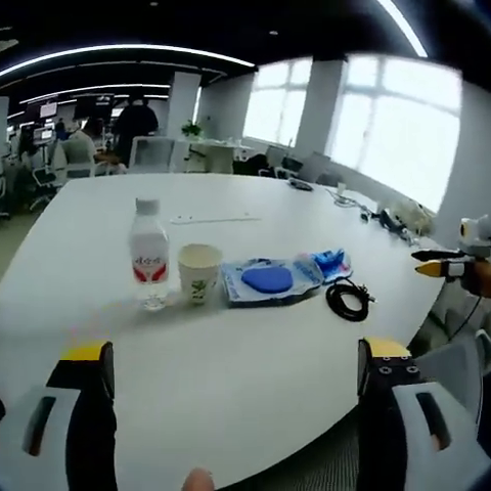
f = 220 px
the paper cup length estimate ... 9.8 cm
direct distance the paper cup at (x=198, y=274)–the blue packet at (x=327, y=262) ... 33.4 cm
closer to camera (the paper cup vs the office) ... the paper cup
nearest to cam (the big white table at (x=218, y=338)|the blue packet) ... the big white table
